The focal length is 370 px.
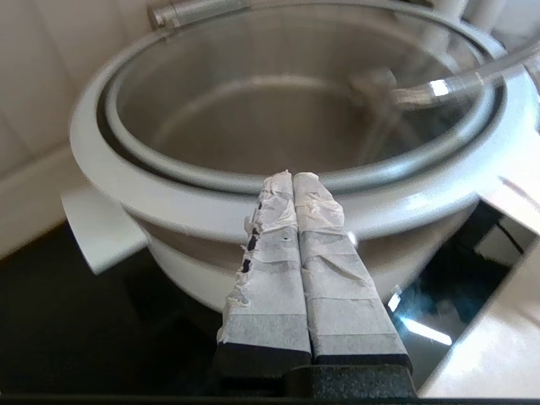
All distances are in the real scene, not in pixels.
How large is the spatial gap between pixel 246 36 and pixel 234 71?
0.130 ft

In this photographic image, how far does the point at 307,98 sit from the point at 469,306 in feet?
0.920

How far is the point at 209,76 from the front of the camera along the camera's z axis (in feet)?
1.331

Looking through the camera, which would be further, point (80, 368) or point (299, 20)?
point (299, 20)

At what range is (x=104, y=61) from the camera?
0.390m

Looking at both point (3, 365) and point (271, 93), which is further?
point (271, 93)

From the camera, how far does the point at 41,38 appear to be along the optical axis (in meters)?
0.331

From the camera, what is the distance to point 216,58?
0.403m

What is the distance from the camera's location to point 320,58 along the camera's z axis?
421 millimetres

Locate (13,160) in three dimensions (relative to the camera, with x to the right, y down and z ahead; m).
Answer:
(-0.272, -0.045, 0.376)

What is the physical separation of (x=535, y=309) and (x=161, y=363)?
13.47 inches

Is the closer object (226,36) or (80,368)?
(80,368)

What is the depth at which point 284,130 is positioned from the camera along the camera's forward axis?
43.6 cm

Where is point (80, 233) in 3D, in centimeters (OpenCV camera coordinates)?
(-14.0, 2.3, 26.3)

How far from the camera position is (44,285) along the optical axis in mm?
339

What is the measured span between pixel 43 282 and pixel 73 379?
103mm

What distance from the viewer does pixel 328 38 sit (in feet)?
1.333

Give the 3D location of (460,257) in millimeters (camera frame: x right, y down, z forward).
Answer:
(193, 55, 369)

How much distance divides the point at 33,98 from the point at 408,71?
37.4 cm

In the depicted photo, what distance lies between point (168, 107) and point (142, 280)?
17.4 centimetres

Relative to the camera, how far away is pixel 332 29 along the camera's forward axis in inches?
15.76
